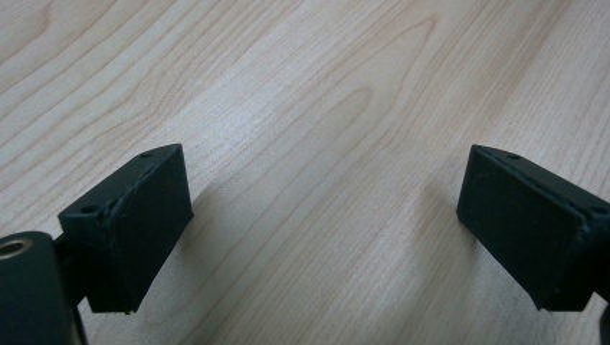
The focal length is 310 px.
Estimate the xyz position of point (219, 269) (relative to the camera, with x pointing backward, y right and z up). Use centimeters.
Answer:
(-9.1, -2.5, -2.8)

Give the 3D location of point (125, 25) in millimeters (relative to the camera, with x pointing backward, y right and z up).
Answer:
(-125, -73, 60)

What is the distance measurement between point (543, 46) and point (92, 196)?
162mm

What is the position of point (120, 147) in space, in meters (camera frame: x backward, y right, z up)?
(-0.105, -0.063, 0.009)

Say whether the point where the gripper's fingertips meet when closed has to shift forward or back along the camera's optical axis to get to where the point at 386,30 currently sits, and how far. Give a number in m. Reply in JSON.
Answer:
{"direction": "forward", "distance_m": 0.019}

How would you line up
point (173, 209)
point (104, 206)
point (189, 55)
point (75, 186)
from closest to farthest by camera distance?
point (104, 206) < point (173, 209) < point (75, 186) < point (189, 55)

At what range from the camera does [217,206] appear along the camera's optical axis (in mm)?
98

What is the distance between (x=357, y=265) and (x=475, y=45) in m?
0.101

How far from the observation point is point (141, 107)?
0.364ft

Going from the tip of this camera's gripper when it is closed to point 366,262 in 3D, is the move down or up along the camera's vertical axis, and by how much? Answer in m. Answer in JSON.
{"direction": "down", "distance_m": 0.031}

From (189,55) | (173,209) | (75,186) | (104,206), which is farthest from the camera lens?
(189,55)

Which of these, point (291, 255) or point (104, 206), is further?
point (291, 255)

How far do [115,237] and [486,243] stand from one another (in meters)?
0.085

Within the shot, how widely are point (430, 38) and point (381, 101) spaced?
3.9cm

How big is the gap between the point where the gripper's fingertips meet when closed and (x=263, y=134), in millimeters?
21

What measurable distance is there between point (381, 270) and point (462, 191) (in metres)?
0.032

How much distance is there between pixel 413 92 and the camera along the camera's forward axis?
115 mm

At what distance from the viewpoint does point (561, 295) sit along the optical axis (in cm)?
6.2

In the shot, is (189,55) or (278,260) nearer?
(278,260)

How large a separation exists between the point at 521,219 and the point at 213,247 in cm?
8.0

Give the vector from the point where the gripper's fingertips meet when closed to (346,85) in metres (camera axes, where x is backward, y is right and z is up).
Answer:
(-0.008, 0.010, 0.028)

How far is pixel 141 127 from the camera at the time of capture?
0.108m

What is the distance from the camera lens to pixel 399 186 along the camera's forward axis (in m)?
0.101

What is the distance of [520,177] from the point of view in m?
0.069

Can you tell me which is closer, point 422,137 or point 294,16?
point 422,137

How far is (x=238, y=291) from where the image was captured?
8.8cm

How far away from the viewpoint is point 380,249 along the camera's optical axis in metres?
0.093
